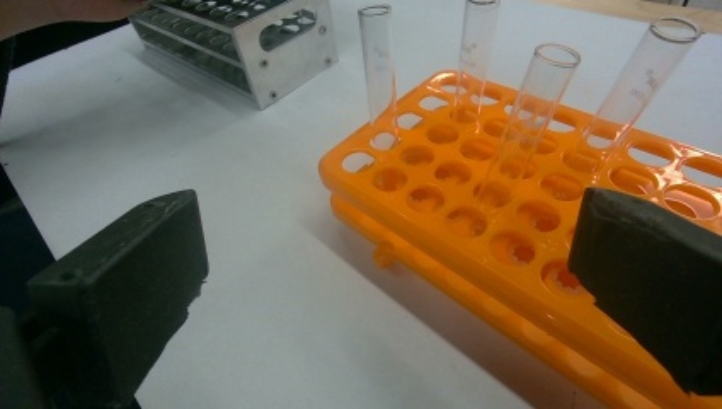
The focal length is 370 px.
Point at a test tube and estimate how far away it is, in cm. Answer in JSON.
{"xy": [555, 60], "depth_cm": 12.1}
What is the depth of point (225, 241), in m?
0.237
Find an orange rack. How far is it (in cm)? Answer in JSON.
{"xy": [402, 183], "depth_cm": 19.0}
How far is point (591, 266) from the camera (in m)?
0.081
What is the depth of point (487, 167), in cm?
18.4
